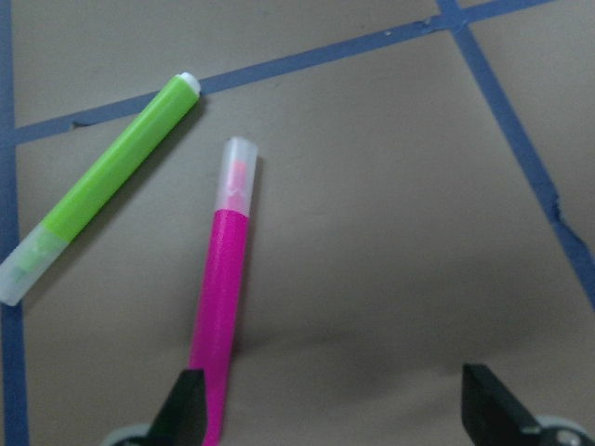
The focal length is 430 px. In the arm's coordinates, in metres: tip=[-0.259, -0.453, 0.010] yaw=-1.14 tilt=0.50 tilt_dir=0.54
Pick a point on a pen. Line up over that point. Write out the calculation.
Pen: pixel (40, 248)
Going straight down, the gripper lands at: (331, 379)
Offset right in the picture ≈ -0.123 m
Offset up in the picture ≈ 0.056 m
Picture right, in the arm's axes = (cos(yaw), sin(yaw)) = (cos(-1.14), sin(-1.14)) = (0.418, -0.909)
Picture up, in the arm's axes = (-sin(yaw), cos(yaw)) = (0.909, 0.418)
Move = offset right · picture right + offset up · picture up = -0.123 · (0.418, -0.909) + 0.056 · (0.909, 0.418) = (-0.001, 0.135) m
Goal = tip + move = (-0.259, -0.453) + (-0.001, 0.135) = (-0.260, -0.318) m
Distance to move = √((-0.001)² + 0.135²) = 0.135 m
Lined up to begin with (within 0.02 m)? 0.135 ≥ 0.02, so no
